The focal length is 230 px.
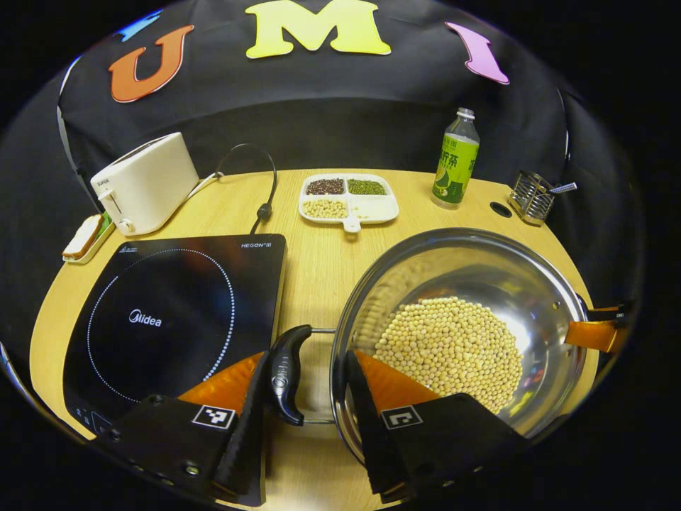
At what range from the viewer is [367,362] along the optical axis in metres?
0.120

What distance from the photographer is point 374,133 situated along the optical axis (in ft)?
1.568

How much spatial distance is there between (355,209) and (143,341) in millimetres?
319

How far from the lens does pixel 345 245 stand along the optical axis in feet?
0.944

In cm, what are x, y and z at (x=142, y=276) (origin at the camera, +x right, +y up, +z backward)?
(-21.8, -2.6, -17.9)

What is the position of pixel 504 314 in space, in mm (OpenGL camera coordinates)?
(186, -72, -198)

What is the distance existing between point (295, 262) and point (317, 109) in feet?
1.369

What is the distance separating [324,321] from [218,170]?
17.19 inches

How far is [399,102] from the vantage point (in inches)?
16.21

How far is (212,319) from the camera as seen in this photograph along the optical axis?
15.7 cm

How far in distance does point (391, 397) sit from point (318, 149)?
0.560 metres

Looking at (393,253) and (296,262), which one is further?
(296,262)

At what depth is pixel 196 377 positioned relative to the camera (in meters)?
0.117

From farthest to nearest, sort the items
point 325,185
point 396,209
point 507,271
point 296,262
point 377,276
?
1. point 325,185
2. point 396,209
3. point 296,262
4. point 507,271
5. point 377,276

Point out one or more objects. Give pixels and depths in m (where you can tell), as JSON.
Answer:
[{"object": "wire basket", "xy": [533, 198]}, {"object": "green bottle", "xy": [455, 159], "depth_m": 0.283}, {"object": "sandwich plate", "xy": [84, 238]}, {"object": "steel pot", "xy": [466, 255], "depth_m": 0.203}, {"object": "white toaster", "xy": [147, 183], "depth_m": 0.248}, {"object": "black induction cooktop", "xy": [167, 312], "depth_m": 0.154}]

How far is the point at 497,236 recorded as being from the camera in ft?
0.633

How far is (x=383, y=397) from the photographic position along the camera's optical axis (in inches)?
3.30

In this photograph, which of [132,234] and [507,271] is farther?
[132,234]
